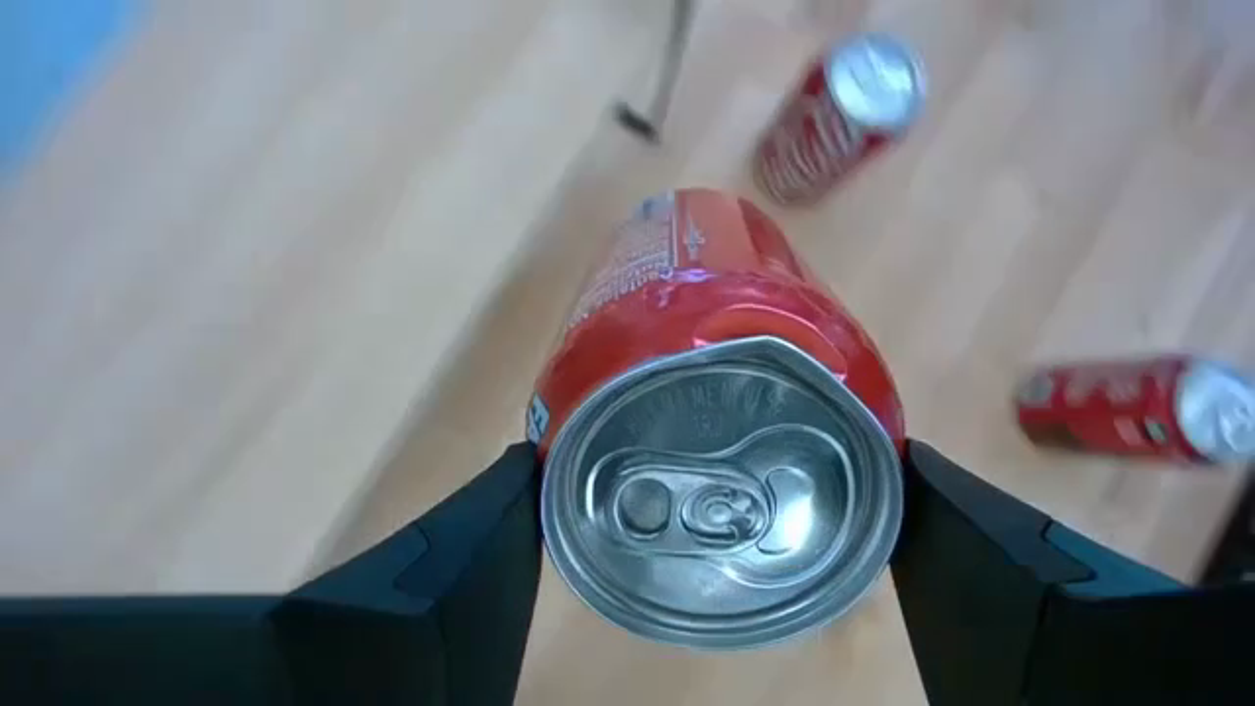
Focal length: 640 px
If the true camera distance of the red cola can near (852, 108) were mistakenly recorded as the distance of the silver-topped can near (720, 497), would the recorded value for the silver-topped can near (720, 497) be too high or too low?
too high
In a top-to-bottom list of what's in the photo, would the red cola can near (852, 108) be placed ahead of the silver-topped can near (720, 497)?
yes
